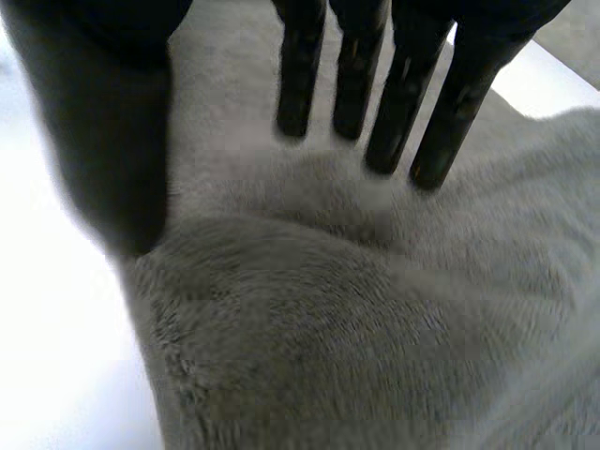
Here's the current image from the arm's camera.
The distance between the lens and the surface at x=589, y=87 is 51.4 cm.
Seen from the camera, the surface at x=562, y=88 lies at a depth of 49.0 cm.
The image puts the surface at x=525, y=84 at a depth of 47.0 cm.
